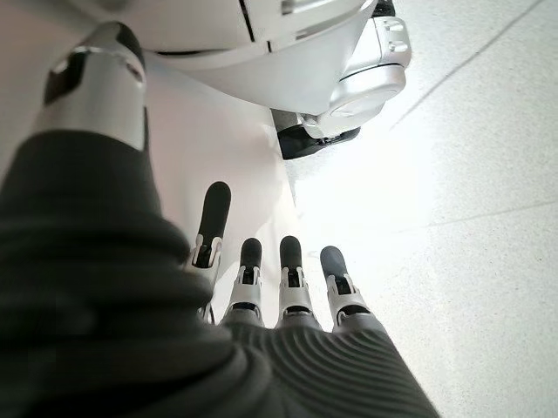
Quick one: depth of the surface at (425, 346)? Roughly is fine. Use a full sentence.
Answer: In camera coordinates, the surface at (425, 346) has a depth of 604 mm.
Work out how far the surface at (513, 240) is from the surface at (535, 56). Roughly is fine. Use a full sentence.
Answer: The estimated distance from the surface at (535, 56) to the surface at (513, 240) is 355 mm.
I want to know how far the surface at (519, 154) is from the camera. Roughly is fine. Use a full sentence.
Answer: The distance from the camera to the surface at (519, 154) comes out to 549 mm.
how far between the surface at (370, 180) and the surface at (425, 346)
Roughly is fine. Use a full sentence.
Answer: The distance separating the surface at (370, 180) and the surface at (425, 346) is roughly 373 mm.
Guess how far the surface at (370, 180) is from the lens. Roughly is fine. Use a full sentence.
Answer: The surface at (370, 180) appears at a camera distance of 603 mm.
Please report the distance between the lens and the surface at (535, 56). Roughly is fine. Use a full sentence.
Answer: In this image, the depth of the surface at (535, 56) is roughly 530 mm.
